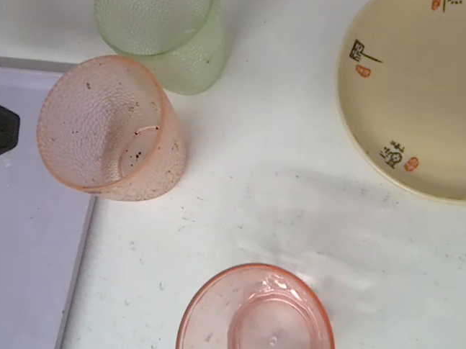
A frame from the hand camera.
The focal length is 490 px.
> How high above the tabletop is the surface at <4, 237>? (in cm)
0.0 centimeters
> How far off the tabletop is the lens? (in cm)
31.1 centimeters
